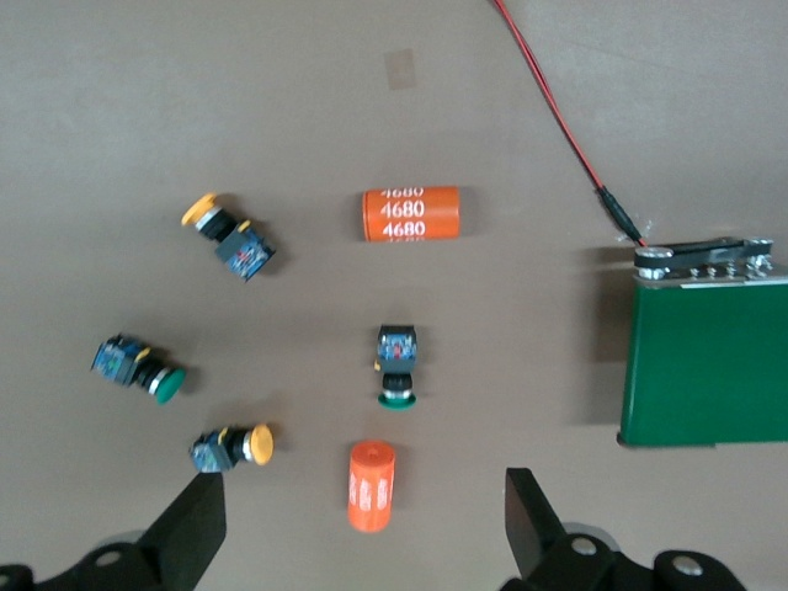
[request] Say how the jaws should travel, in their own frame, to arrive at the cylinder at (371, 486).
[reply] 1.7 cm to the left, 15.1 cm down and 30.1 cm forward.
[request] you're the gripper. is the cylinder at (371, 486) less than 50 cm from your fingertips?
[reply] Yep.
